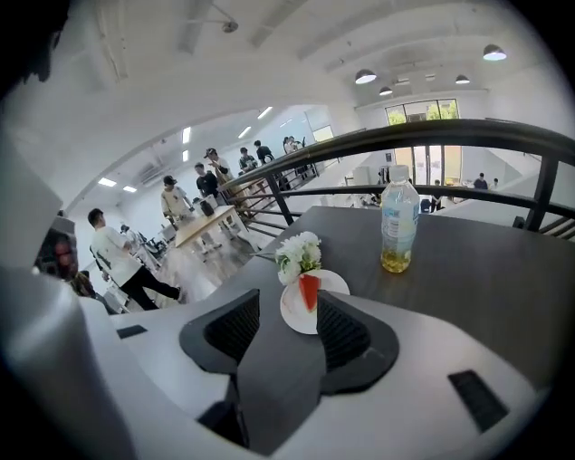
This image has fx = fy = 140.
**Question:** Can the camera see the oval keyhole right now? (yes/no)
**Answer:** no

**Question:** Point to the watermelon slice.
**Answer:** (310, 291)

